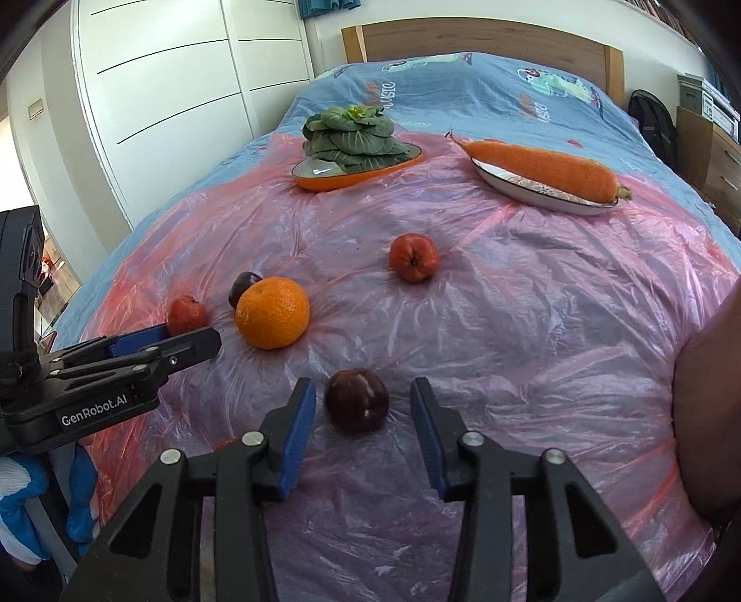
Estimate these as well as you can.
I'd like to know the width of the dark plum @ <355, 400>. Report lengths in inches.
1.2 inches

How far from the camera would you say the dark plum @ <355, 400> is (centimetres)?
Around 11.7 centimetres.

